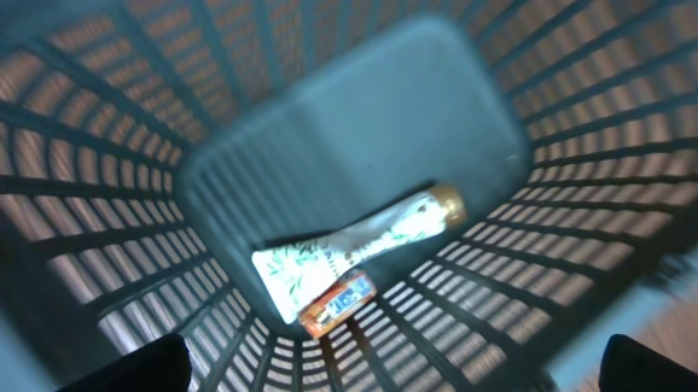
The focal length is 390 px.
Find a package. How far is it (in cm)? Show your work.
Position in the image: (350, 293)
Edges: (307, 328), (368, 277)
Apparent size = √((368 − 307)² + (328 − 277)²) = 80 px
Physical size ≈ 7.3 cm
Distance from the camera = focal length × physical size ÷ apparent size = 390 × 7.3 ÷ 80 = 35.6 cm
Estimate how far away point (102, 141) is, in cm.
25.5
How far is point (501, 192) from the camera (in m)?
0.460
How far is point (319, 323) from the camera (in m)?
0.362
